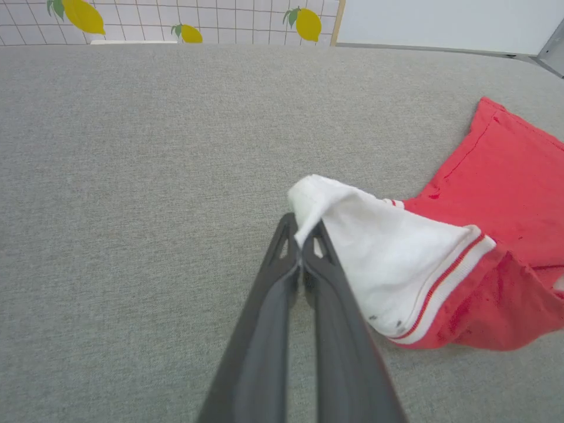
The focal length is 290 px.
The surface at column 562, row 145 appears at a camera distance of 30.1 cm.
The distance from the camera to the surface at column 181, row 245 is 18.9 cm.
Seen from the camera, of the surface at column 257, row 27 and the surface at column 198, row 309 the further one is the surface at column 257, row 27.
The Euclidean distance from the surface at column 198, row 309 to the surface at column 181, row 245 measures 4.3 cm.
